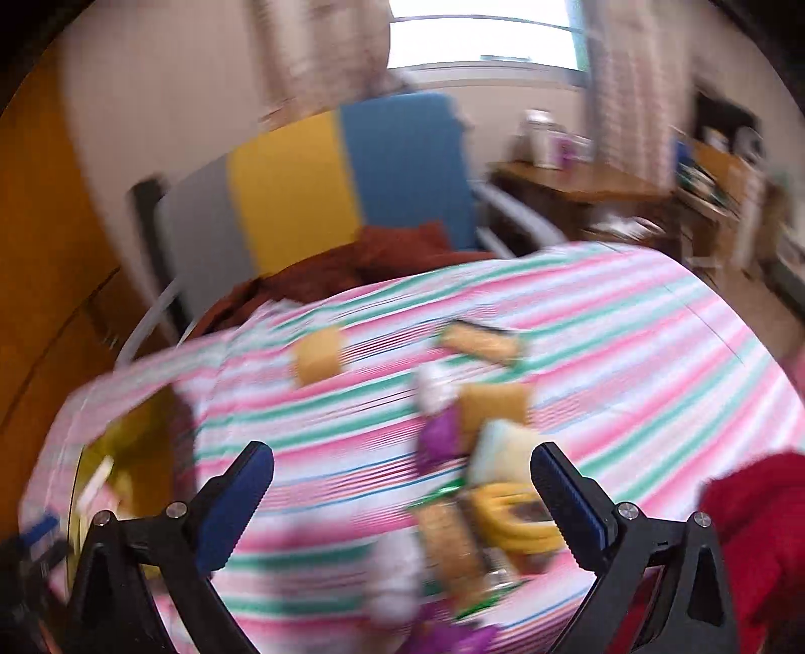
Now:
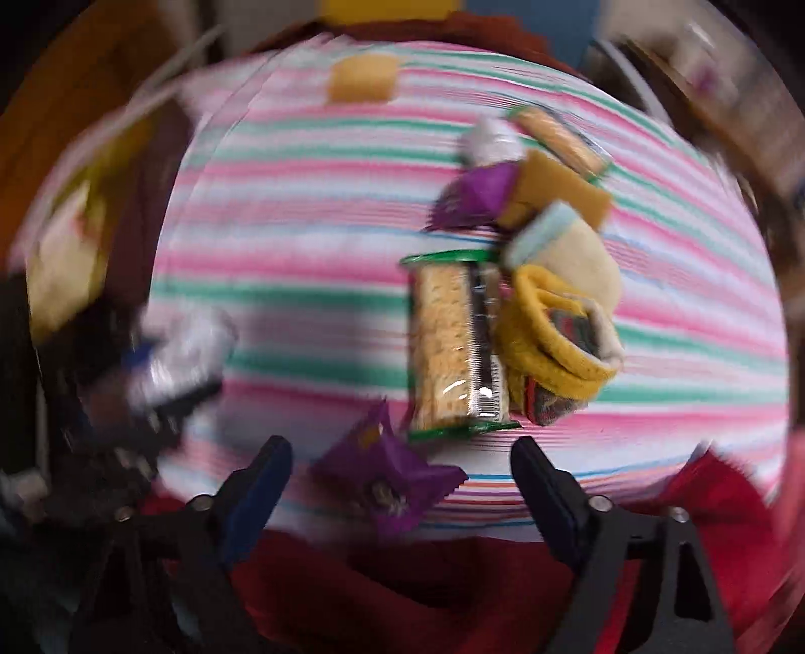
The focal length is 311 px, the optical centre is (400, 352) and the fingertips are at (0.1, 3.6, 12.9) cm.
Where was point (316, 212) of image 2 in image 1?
[327, 490]
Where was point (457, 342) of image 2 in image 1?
[464, 550]
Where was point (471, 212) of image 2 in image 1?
[438, 456]
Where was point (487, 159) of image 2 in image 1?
[433, 405]
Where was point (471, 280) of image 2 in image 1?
[455, 506]
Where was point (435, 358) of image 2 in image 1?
[455, 565]
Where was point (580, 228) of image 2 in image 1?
[510, 432]
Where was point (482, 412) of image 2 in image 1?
[498, 584]
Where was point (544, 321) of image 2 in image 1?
[508, 516]
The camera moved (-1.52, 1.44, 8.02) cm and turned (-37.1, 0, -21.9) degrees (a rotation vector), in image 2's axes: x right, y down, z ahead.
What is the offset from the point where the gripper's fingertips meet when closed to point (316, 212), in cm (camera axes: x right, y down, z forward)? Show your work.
Same point in image 1: (327, 490)
Lens distortion: too large to triangulate
Depth ≈ 20.4 cm
Right of the camera ≈ -6.2 cm
Down from the camera ≈ -10.2 cm
From the fingertips = (right, down, depth) − fingertips = (-6.2, -10.2, 20.4) − (0.1, 3.6, 12.9) = (-6.3, -13.8, 7.5) cm
If I closed now, would that point be between the fingertips? no
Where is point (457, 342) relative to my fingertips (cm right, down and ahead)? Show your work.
Same point in image 1: (464, 550)
Lens distortion: too large to triangulate
Depth ≈ 16.1 cm
Right of the camera = (x − centre x) × depth ÷ focal length = (457 − 400) × 16.1 ÷ 311 = 3.0 cm
Down from the camera = (y − centre y) × depth ÷ focal length = (342 − 352) × 16.1 ÷ 311 = -0.5 cm
From the fingertips = (right, down, depth) − fingertips = (3.0, -0.5, 16.1) − (0.1, 3.6, 12.9) = (2.9, -4.1, 3.2) cm
If I closed now, would that point be between the fingertips? no
